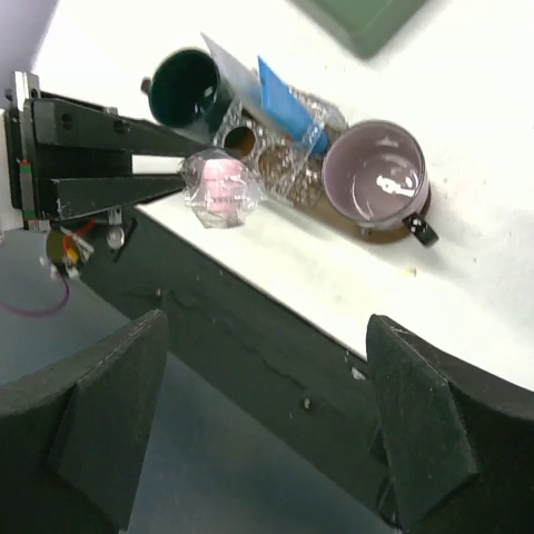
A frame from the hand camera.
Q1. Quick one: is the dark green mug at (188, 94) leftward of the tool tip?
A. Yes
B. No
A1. A. Yes

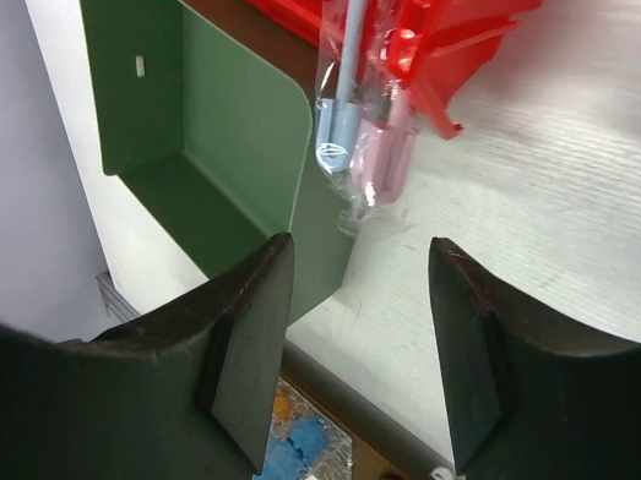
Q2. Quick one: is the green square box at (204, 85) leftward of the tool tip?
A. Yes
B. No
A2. A. Yes

